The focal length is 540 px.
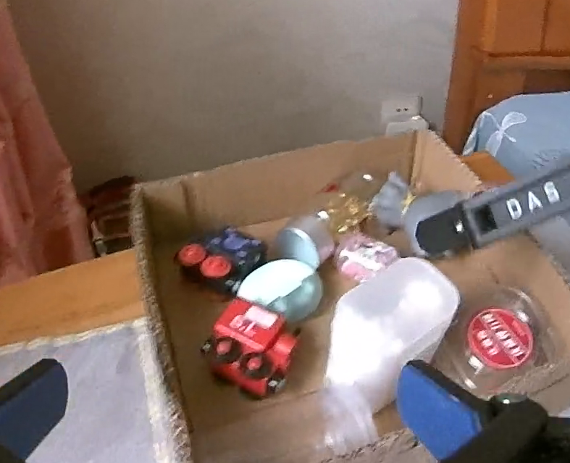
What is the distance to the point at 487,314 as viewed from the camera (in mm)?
317

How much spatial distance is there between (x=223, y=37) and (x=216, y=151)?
0.229 m

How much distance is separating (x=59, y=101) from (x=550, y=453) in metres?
0.919

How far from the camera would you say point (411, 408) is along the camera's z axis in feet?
0.435

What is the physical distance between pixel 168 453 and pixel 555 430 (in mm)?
271

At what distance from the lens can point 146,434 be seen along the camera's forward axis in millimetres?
315

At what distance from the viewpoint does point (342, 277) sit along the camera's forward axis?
0.404 meters

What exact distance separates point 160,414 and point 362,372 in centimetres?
13.8

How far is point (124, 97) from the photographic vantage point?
881 mm

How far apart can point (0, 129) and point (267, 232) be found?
375mm

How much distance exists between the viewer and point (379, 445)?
23.3 cm

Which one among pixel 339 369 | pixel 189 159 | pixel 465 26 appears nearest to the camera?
pixel 339 369

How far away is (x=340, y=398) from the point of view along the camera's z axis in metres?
0.273

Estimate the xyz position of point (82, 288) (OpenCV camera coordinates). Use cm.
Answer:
(-16.2, 4.6, 41.1)

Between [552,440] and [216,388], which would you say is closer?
[552,440]

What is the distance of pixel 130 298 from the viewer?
40.4cm

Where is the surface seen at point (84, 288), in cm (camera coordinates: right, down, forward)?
(-16.0, 4.5, 41.1)

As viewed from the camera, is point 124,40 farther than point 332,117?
No

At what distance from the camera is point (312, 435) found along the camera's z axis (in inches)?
11.93

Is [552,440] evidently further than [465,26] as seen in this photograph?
No

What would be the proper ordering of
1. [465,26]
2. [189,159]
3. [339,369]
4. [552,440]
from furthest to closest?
[189,159] → [465,26] → [339,369] → [552,440]

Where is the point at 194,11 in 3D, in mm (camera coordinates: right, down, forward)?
(-141, -358, 817)

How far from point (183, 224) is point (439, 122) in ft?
2.656
